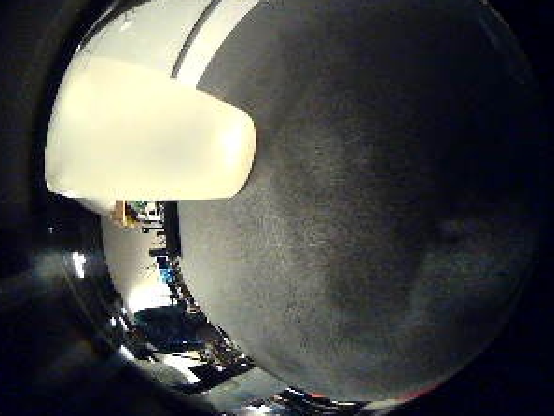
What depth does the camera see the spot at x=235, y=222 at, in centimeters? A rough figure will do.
12 centimeters
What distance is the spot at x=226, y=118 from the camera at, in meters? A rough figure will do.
0.07 meters
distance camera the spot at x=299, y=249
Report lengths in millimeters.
72 millimeters
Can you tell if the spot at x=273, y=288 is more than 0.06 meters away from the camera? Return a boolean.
true
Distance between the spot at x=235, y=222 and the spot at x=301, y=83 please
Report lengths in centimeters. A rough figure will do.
11 centimeters
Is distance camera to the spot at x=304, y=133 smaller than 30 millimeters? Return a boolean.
false
